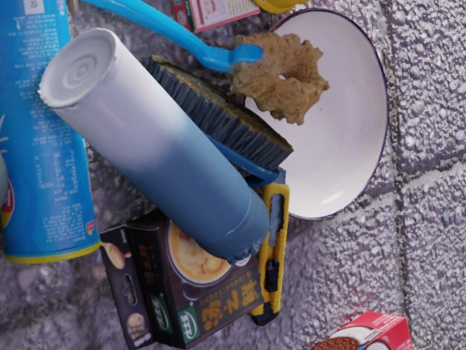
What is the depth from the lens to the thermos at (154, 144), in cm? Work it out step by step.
Edges: (60, 49), (258, 247)
Actual size across the line of sight ≈ 20.3 cm
Size in the image = √((258 − 60)² + (247 − 49)²) = 280 px
Focal length ≈ 860 px
Depth = focal length × actual size / size in the image = 860 × 20.3 / 280 = 62.4 cm
